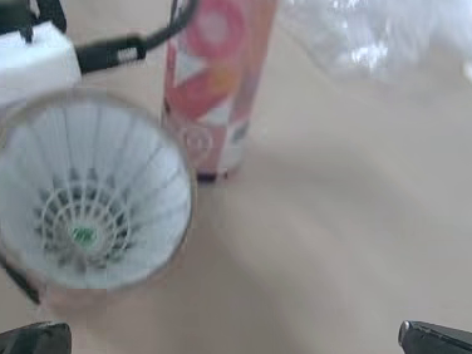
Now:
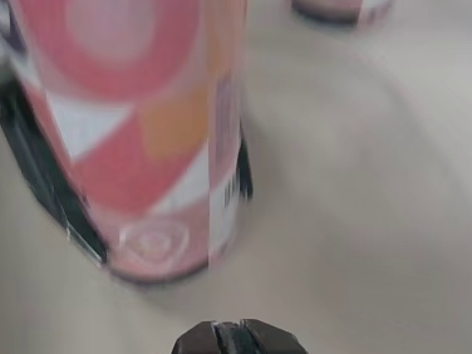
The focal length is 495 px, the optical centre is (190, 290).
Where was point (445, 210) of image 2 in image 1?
[294, 329]
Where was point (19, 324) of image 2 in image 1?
out of view
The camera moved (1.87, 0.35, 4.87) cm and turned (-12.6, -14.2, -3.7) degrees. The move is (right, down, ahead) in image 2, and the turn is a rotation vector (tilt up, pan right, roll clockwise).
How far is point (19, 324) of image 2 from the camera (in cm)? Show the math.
Match in image 1: out of view, so can't triangulate
Depth by eye ≈ 20.5 cm
